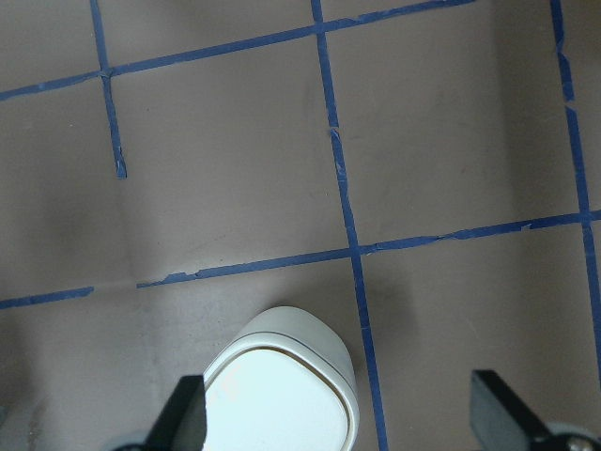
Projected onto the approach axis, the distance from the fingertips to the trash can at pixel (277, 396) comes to 17.2 cm.
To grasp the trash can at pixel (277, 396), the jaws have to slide left.
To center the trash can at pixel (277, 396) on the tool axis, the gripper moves 3.2 cm left and 9.5 cm down.
